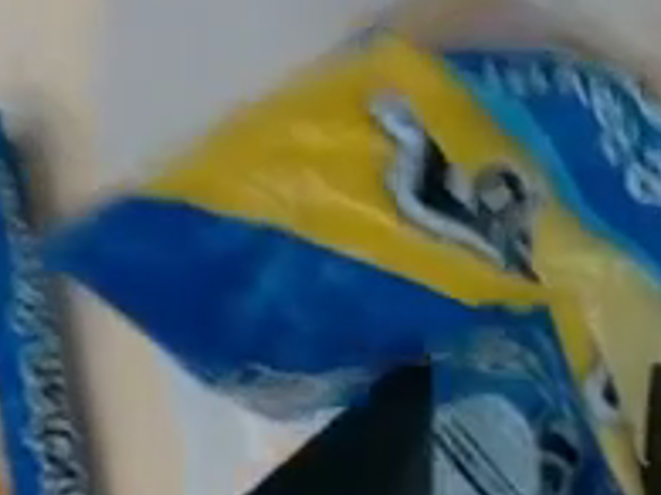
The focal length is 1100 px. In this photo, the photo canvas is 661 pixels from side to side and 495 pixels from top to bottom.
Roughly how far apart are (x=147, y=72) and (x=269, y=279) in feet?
0.49

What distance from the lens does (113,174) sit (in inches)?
9.74

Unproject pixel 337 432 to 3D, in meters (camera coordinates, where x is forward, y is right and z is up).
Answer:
(0.089, 0.001, -0.015)

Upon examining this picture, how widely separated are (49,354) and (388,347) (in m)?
0.16

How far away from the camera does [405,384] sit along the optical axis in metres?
0.10

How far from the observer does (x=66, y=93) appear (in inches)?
9.93

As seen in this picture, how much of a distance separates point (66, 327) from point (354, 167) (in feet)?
0.55

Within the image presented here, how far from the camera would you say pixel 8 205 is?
0.25 meters

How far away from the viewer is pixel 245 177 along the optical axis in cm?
10.1

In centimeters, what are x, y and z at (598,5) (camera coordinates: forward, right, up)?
(18.9, 4.7, 4.3)

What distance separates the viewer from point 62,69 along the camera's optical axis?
25.2 centimetres

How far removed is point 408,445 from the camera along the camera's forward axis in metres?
0.09

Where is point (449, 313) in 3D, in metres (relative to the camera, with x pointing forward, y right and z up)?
(0.102, 0.011, -0.006)

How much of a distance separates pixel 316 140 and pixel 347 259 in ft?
0.04

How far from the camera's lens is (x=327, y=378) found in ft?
0.34

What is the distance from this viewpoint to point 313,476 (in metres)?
0.08
